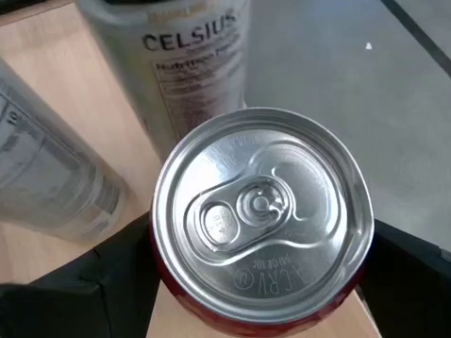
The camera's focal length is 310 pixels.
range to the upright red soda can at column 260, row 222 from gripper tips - 1.1 inches
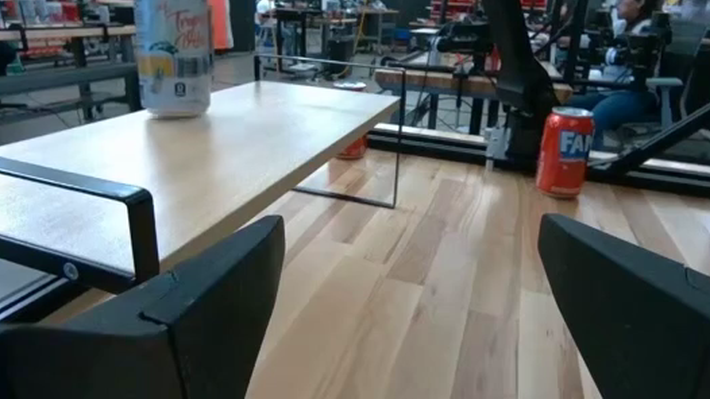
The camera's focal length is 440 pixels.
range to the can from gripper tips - 12.1 inches
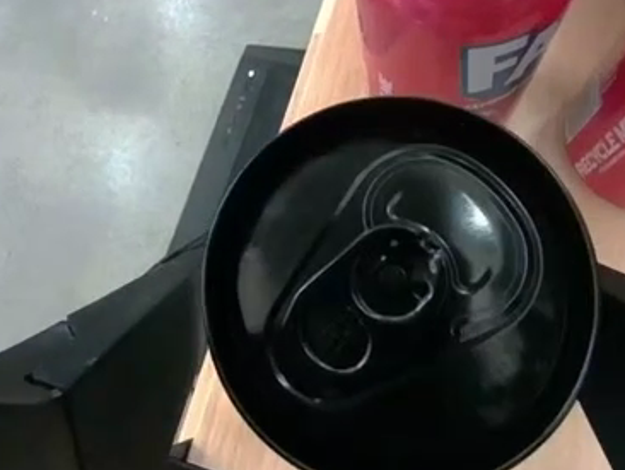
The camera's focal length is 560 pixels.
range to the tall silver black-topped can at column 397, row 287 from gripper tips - 0.7 inches
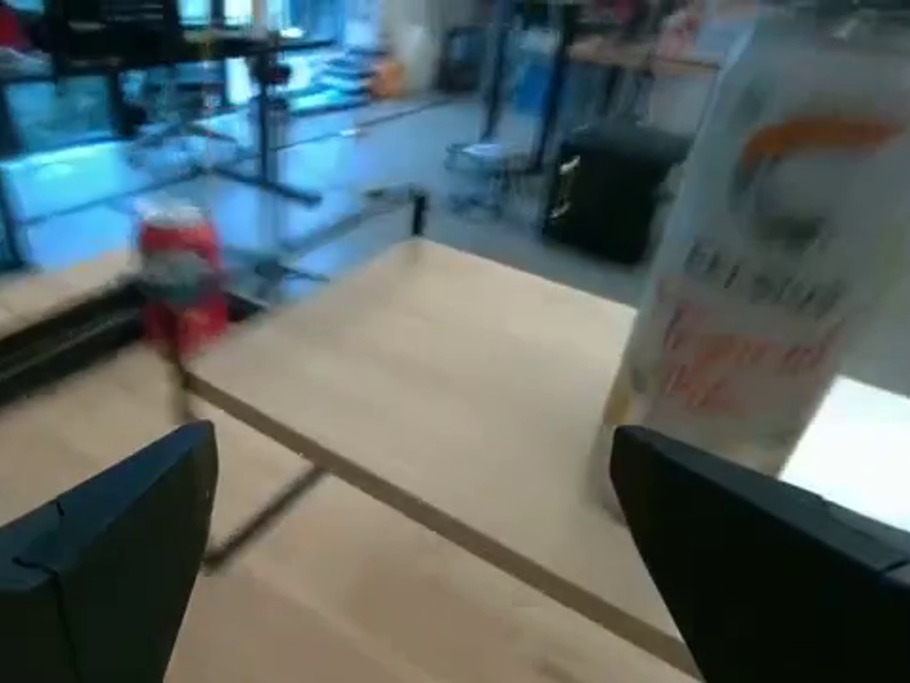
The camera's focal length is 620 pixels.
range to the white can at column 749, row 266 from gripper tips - 3.9 inches
